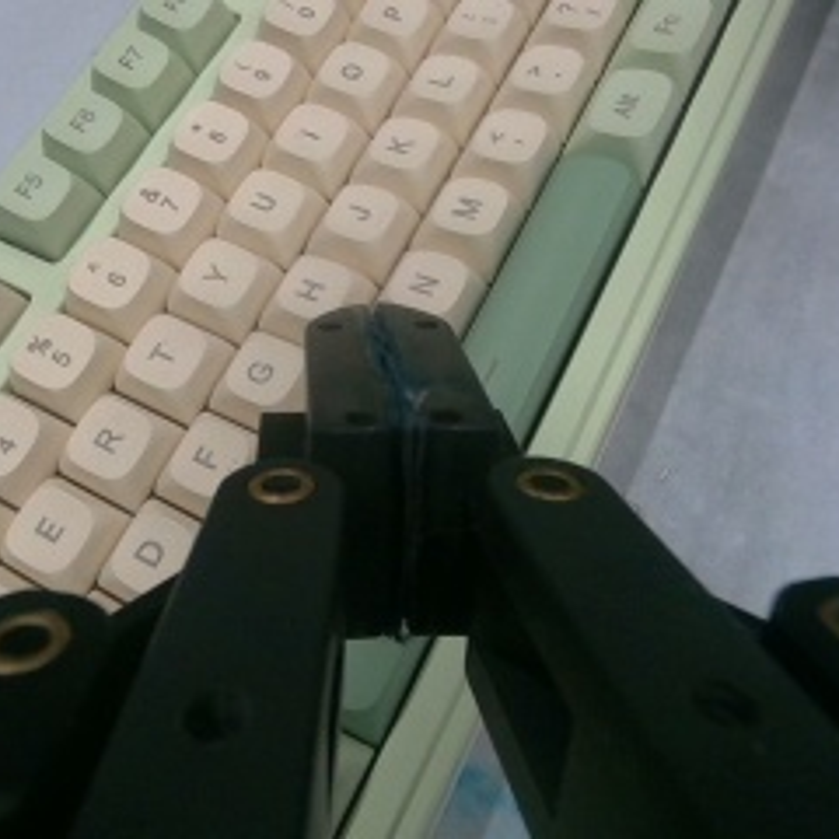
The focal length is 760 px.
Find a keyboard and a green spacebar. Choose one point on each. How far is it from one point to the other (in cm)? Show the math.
Keyboard: at (298, 159), depth ≈ 15.6 cm
Green spacebar: at (547, 288), depth ≈ 13.8 cm
Gap across the image ≈ 5.5 cm
Depth gap = 15.6 - 13.8 = 1.8 cm
Straight-line distance = sqrt(gap across the image^2 + depth gap^2) = sqrt(5.5^2 + 1.8^2) = 5.8 cm
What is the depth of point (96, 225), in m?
0.16
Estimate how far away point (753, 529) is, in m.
0.14
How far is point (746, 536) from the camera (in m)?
0.14
